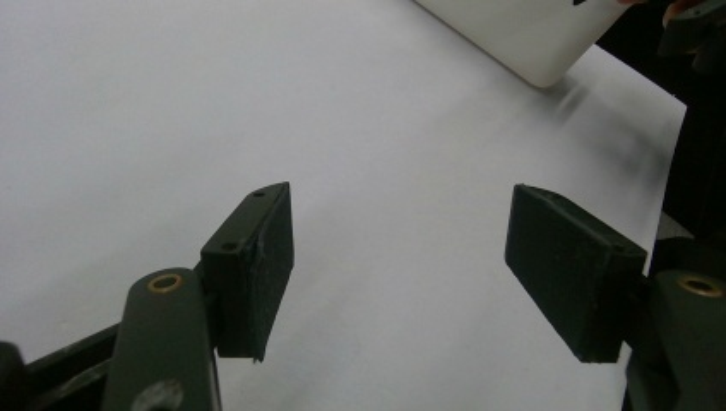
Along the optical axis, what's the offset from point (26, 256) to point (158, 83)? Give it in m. 0.071 m
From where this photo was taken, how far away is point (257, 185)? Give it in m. 0.198 m
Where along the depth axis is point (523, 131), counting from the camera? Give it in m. 0.312 m
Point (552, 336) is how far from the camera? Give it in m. 0.203 m
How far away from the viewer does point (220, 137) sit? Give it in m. 0.207 m
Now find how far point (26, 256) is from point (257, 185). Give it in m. 0.097 m
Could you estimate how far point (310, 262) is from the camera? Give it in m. 0.182 m
